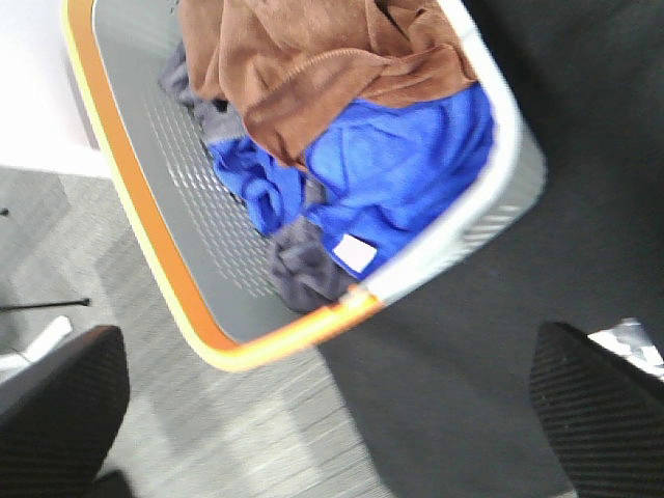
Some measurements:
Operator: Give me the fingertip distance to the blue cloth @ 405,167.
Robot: 29.6 centimeters.
